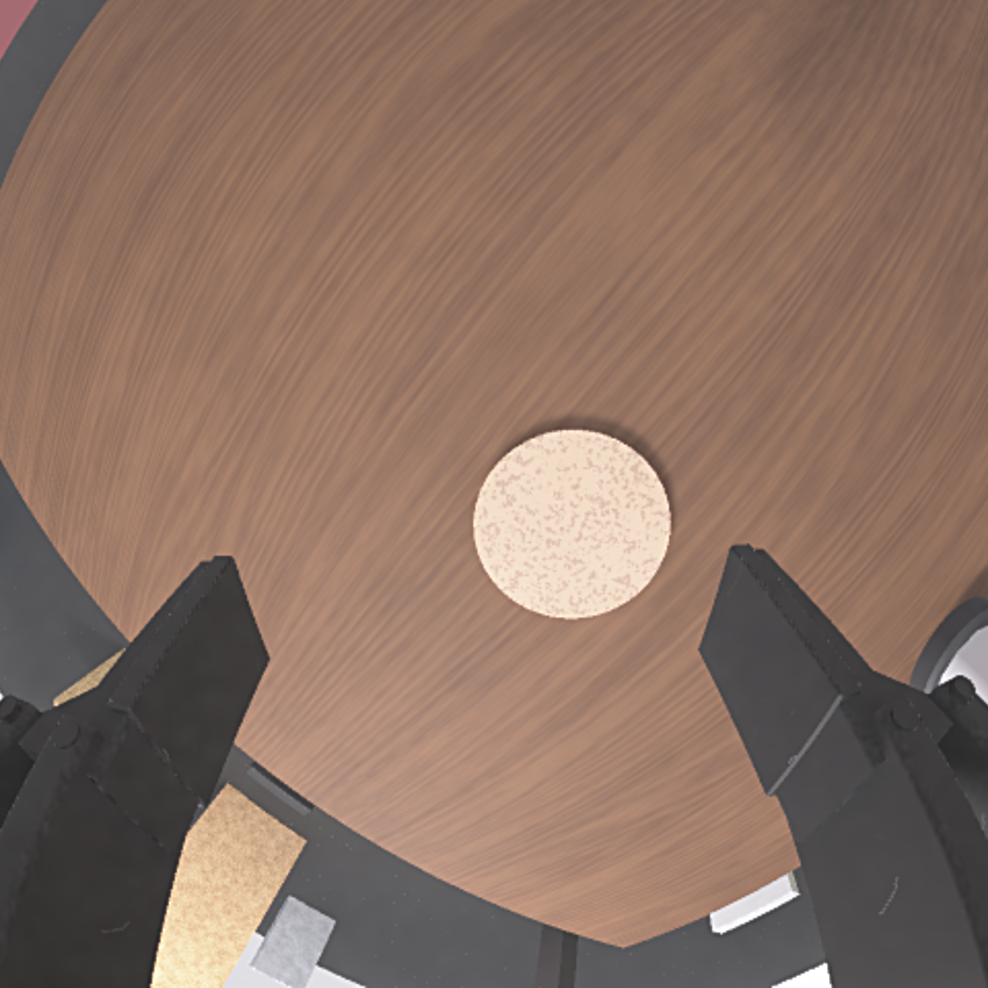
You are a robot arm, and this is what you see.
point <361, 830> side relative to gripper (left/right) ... left
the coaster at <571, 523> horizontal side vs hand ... right
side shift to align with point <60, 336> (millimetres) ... 306 left
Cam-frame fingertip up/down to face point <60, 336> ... up
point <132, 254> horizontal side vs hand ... left
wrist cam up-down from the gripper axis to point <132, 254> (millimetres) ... 100 up
